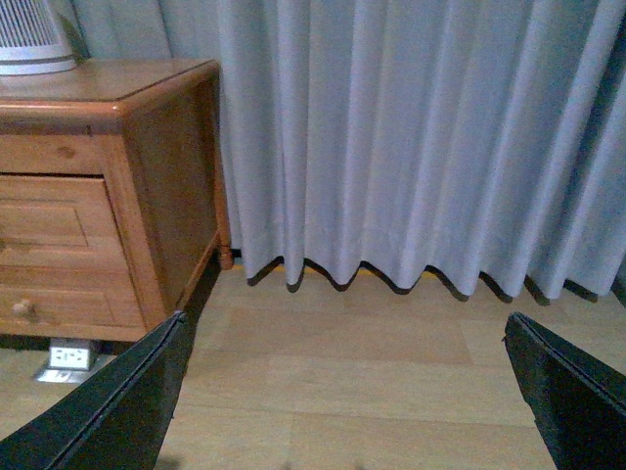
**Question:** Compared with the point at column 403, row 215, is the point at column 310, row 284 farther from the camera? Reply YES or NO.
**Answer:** YES

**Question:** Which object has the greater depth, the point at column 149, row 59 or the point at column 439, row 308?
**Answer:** the point at column 439, row 308

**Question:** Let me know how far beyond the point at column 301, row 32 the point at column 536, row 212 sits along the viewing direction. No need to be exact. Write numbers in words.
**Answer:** eleven centimetres

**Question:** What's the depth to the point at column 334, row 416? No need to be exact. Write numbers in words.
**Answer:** sixty-six centimetres

